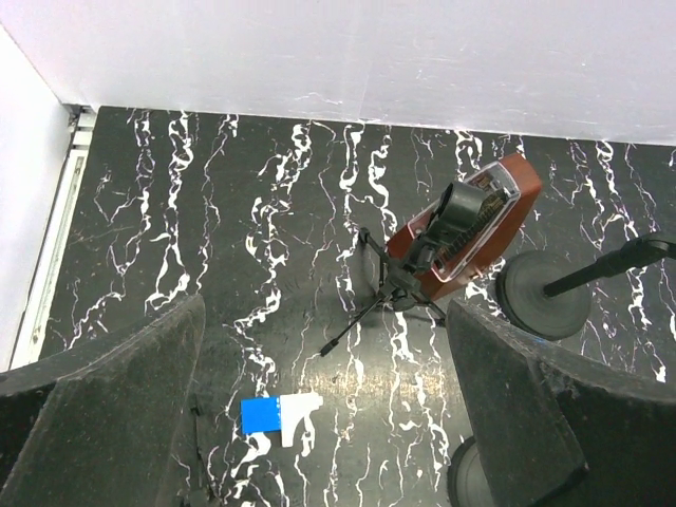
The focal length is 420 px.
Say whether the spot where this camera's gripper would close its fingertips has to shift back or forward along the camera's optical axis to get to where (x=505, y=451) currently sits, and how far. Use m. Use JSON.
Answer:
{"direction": "back", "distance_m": 0.048}

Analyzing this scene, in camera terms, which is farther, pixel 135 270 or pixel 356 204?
pixel 356 204

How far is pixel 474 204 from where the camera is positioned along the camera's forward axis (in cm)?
24.9

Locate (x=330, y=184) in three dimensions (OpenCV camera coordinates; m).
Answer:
(0.000, -0.095, 0.545)

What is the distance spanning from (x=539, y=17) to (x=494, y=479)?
1.615ft

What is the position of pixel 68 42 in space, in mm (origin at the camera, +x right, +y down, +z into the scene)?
(-298, -244, 465)

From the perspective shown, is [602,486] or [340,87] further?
[340,87]

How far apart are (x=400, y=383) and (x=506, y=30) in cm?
41.1

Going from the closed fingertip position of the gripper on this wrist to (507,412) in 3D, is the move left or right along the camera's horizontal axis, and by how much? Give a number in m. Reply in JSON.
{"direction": "right", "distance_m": 0.045}

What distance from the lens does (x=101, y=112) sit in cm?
55.0

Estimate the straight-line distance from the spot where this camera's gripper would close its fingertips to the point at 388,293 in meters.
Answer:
0.267

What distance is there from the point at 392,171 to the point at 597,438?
1.699 feet

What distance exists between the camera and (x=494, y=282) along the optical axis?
51.9 cm

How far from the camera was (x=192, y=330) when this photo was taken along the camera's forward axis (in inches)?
5.44

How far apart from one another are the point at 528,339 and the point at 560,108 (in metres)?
0.576

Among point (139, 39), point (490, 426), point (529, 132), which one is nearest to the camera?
point (490, 426)

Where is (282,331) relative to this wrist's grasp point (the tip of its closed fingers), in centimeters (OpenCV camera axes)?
(-5.2, 6.6, 32.2)

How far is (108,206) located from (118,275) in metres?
0.092

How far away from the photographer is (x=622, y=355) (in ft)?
1.644

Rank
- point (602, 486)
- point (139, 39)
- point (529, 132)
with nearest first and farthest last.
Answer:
point (602, 486) < point (139, 39) < point (529, 132)

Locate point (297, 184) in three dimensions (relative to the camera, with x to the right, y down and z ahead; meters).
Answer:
(-0.043, -0.095, 0.541)

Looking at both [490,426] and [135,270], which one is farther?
[135,270]

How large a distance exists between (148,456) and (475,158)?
573mm

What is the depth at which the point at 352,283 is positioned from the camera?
50.0 cm

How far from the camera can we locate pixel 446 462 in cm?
43.9

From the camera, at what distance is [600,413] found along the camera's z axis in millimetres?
66

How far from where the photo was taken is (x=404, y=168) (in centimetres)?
56.6
